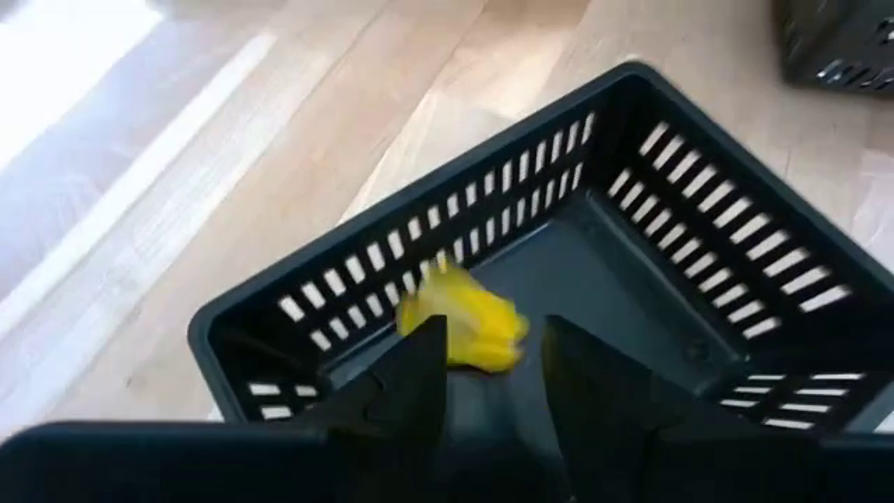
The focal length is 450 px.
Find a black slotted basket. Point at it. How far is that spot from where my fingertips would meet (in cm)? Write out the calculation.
Where the fingertips would meet: pixel (492, 335), depth ≈ 11.0 cm
Black slotted basket: pixel (609, 211), depth ≈ 18.0 cm
Forward = object depth − fingertip depth = 18.0 − 11.0 = 7.0 cm
Right of the fingertips ≈ 5.3 cm
Down from the fingertips ≈ -3.7 cm
Straight-line distance = √(forward² + right² + down²) = √(7.0² + 5.3² + (-3.7)²) = 9.5 cm
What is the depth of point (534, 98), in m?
0.209
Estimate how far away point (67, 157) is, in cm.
19.2
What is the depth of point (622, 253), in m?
0.176
